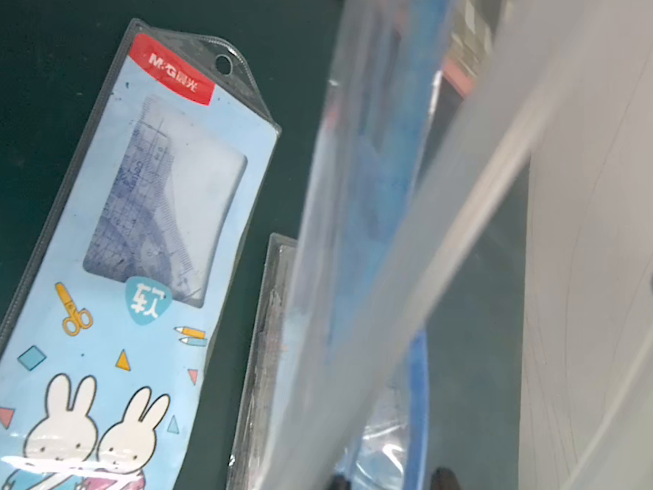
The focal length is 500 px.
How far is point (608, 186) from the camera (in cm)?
66.3
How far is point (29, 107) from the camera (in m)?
0.175
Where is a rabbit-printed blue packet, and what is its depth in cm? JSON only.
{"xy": [93, 352], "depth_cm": 18.7}
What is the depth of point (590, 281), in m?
0.667
